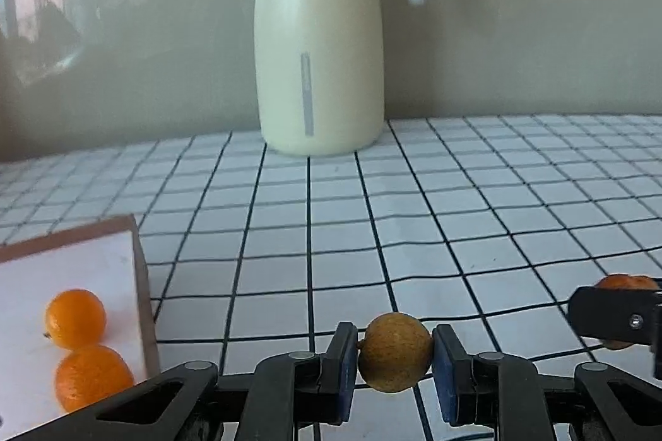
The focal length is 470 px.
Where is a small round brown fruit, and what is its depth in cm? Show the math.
Pixel: (397, 345)
Endpoints: (377, 390), (412, 317)
Apparent span = sqrt((412 - 377)^2 + (390 - 317)^2) = 81 px
Physical span ≈ 2.4 cm
Depth = focal length * physical span / apparent span = 470 * 2.4 / 81 = 13.9 cm
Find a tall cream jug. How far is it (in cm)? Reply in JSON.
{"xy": [320, 81], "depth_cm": 42.5}
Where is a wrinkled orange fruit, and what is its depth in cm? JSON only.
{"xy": [74, 317], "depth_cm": 20.8}
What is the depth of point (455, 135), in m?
0.527
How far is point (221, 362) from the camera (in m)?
0.225
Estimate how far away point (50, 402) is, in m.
0.181
